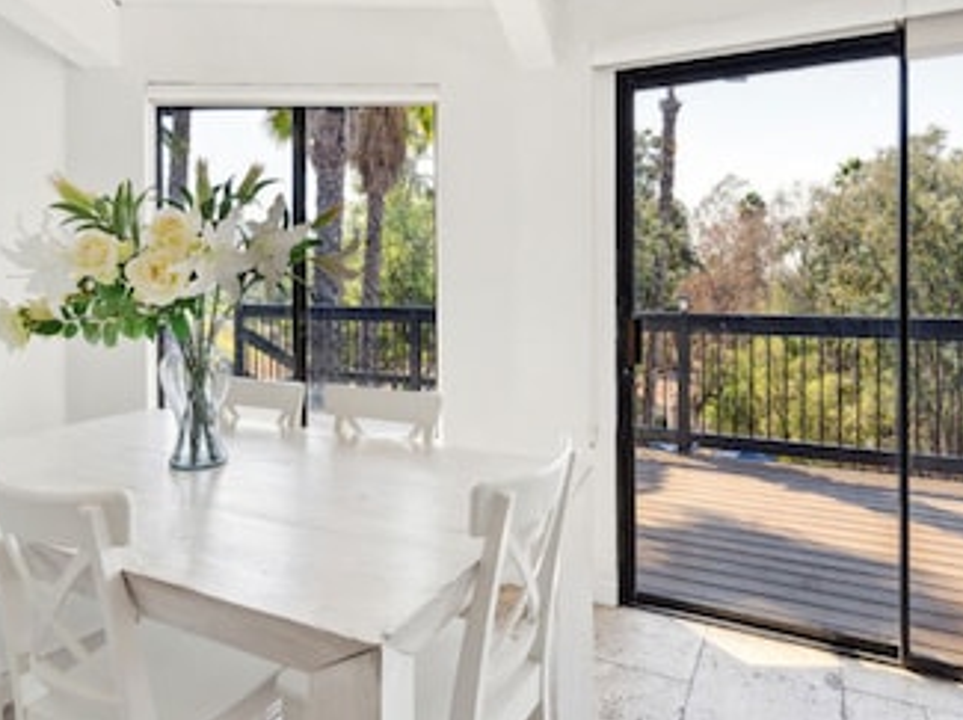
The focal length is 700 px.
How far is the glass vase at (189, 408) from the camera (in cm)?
180.4
